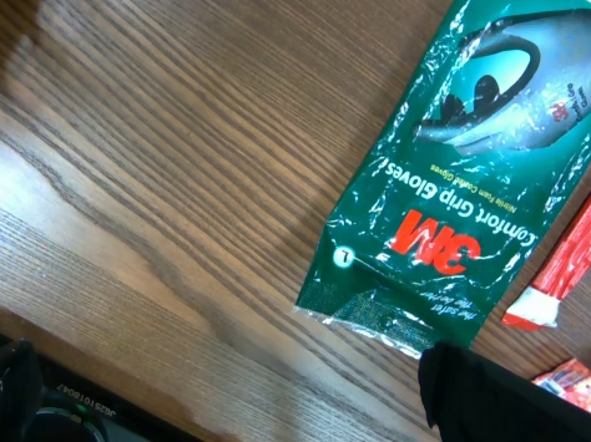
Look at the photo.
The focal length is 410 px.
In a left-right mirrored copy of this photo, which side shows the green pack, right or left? left
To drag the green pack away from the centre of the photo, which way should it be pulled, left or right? right
